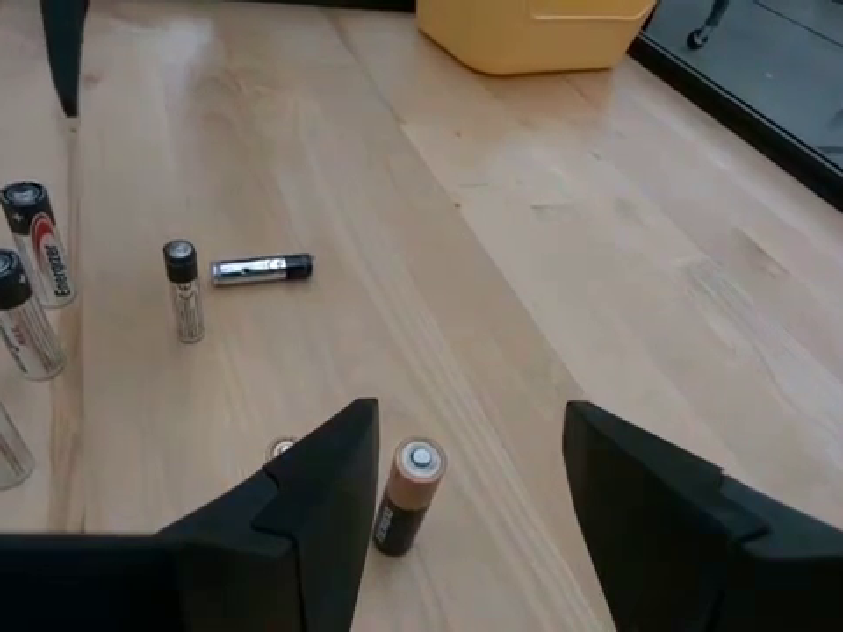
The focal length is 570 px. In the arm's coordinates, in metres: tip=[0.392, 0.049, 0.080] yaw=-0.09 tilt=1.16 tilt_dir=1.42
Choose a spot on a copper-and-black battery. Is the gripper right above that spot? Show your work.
Copper-and-black battery: at (420, 462)
Going straight down, the gripper lands at: (418, 594)
Gap right in the image ~ -0.005 m
Gap up in the image ~ 0.015 m
Image right, in the arm's axes = (cos(yaw), sin(yaw)) = (cos(-0.09), sin(-0.09)) = (0.996, -0.090)
Image up, in the arm's axes = (-sin(yaw), cos(yaw)) = (0.090, 0.996)
Move = gap right * image right + gap up * image up = -0.005 * (0.996, -0.090) + 0.015 * (0.090, 0.996) = (-0.004, 0.015) m
New position = tip + move = (0.392, 0.049) + (-0.004, 0.015) = (0.388, 0.064) m
Distance to move = sqrt((-0.004)**2 + 0.015**2) = 0.016 m
Lined up (within 0.02 m)? 0.016 < 0.02, so yes
